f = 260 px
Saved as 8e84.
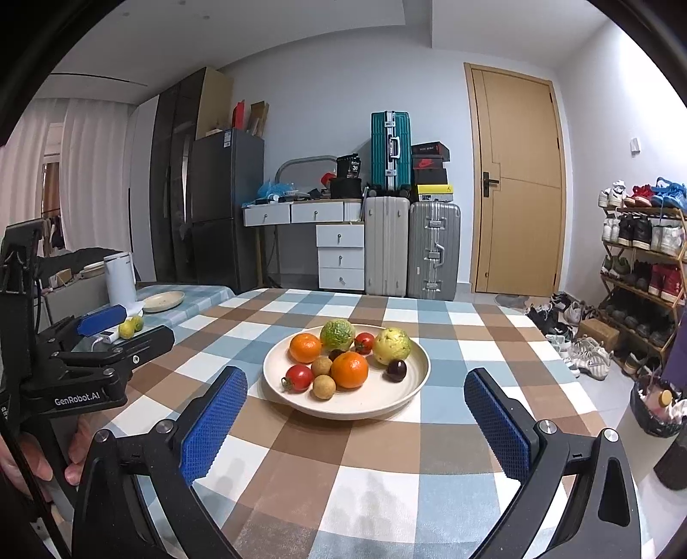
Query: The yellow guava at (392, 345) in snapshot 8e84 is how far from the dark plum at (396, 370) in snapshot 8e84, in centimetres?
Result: about 3.2 cm
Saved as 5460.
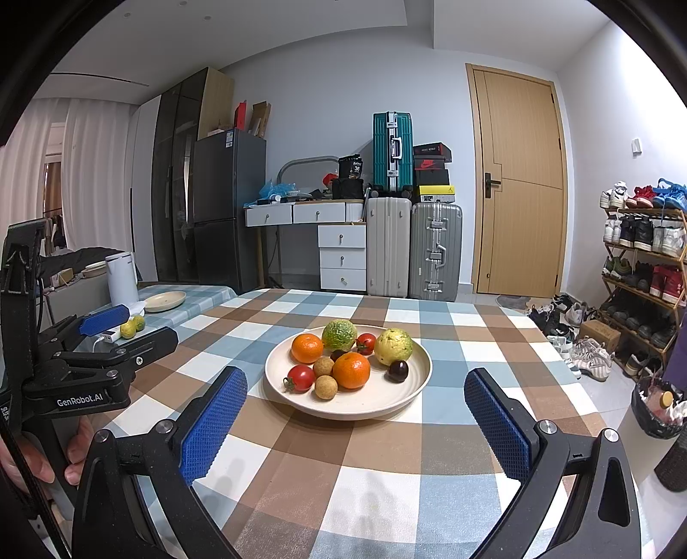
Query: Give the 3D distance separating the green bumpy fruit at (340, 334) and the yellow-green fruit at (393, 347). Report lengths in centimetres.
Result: about 7.8 cm
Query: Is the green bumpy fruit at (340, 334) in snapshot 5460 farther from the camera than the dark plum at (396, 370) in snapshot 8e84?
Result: yep
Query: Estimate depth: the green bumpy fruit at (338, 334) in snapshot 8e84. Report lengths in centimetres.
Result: about 35.1 cm
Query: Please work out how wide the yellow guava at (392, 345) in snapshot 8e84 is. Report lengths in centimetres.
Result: about 4.9 cm
